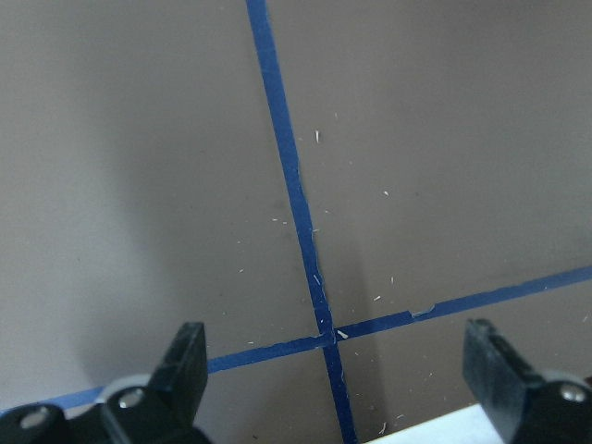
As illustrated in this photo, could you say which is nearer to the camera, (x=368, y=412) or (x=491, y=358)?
(x=491, y=358)

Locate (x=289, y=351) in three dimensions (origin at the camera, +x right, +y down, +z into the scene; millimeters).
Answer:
(-9, 82, 273)

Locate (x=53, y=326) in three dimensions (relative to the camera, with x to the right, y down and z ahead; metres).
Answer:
(-0.148, 0.062, 0.255)

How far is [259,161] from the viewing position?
23.9cm

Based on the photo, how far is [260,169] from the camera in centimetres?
24.0

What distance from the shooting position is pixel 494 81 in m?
0.24

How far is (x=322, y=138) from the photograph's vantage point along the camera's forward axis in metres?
0.24

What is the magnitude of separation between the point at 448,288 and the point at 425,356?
5.0cm

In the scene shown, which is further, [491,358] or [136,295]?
[136,295]

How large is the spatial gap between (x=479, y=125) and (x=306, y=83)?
3.97 inches

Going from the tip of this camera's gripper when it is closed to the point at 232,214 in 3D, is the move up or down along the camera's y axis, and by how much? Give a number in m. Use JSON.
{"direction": "up", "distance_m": 0.042}

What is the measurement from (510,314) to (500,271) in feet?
0.11

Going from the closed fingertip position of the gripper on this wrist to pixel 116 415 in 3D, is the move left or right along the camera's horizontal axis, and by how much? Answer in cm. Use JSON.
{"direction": "left", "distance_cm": 5.1}

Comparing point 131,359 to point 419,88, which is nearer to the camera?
point 419,88

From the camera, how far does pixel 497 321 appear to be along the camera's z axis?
28.2 cm

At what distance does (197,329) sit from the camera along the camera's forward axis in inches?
5.41

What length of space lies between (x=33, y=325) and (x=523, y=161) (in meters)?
0.30

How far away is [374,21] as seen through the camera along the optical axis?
0.737ft

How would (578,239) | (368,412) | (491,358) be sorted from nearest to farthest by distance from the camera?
(491,358) < (578,239) < (368,412)

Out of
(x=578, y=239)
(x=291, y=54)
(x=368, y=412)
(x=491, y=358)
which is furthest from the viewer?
(x=368, y=412)

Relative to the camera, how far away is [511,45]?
0.23m

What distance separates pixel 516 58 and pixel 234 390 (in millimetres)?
259

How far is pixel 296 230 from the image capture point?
25.2cm

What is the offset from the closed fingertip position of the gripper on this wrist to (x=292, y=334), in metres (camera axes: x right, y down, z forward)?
(-0.018, 0.032, 0.111)

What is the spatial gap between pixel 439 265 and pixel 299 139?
117 mm

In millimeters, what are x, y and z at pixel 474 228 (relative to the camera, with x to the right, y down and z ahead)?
(104, 4, 262)

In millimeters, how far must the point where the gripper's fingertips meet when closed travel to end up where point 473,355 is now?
48
